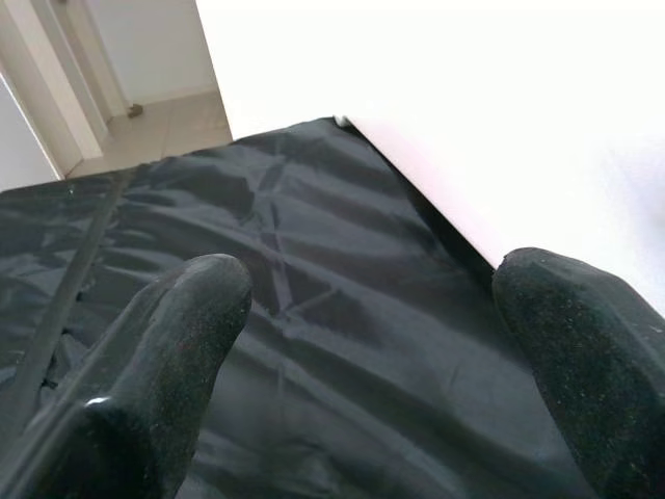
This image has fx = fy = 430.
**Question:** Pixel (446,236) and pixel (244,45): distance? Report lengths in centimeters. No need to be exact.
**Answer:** Straight line: 34 centimeters.

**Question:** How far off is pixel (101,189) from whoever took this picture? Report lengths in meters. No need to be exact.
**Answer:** Around 0.41 meters.

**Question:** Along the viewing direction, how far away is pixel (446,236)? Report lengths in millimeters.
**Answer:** 284 millimeters, roughly.

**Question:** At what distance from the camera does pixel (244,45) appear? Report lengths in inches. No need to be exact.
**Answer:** Looks like 18 inches.

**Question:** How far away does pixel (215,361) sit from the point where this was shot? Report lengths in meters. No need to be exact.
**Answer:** Roughly 0.08 meters from the viewpoint.

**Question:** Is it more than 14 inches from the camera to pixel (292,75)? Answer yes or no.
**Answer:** Yes.

